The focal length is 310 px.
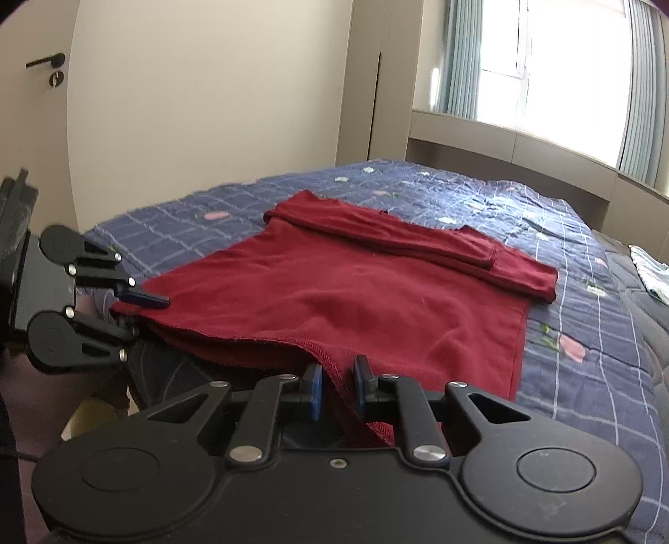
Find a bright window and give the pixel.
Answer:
(564, 62)

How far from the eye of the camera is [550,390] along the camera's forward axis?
222 mm

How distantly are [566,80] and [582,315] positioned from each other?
2.372 m

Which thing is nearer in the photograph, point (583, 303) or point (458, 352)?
point (458, 352)

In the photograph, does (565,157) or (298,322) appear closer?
(298,322)

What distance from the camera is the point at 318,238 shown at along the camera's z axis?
47.5 centimetres

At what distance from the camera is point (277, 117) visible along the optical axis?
1636 millimetres

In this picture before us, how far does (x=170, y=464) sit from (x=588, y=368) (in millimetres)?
371

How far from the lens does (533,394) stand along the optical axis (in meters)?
0.218

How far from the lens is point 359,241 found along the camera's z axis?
475 millimetres

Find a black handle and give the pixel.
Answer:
[58,60]

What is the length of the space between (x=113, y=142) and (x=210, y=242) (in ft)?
3.545

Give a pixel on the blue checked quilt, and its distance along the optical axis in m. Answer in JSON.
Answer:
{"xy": [586, 376], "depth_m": 0.238}

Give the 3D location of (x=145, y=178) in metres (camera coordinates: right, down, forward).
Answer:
(-0.883, -0.493, 1.158)

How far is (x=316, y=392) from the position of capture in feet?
0.334

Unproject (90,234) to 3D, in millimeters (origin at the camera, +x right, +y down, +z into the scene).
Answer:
(-476, -100, 449)

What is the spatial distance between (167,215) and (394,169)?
0.916 m

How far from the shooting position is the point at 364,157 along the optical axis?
2.119 metres

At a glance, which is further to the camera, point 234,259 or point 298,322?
point 234,259

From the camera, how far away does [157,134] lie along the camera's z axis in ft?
3.656
